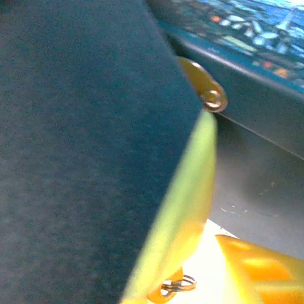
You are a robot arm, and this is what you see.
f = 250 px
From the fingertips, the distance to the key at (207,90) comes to six centimetres.
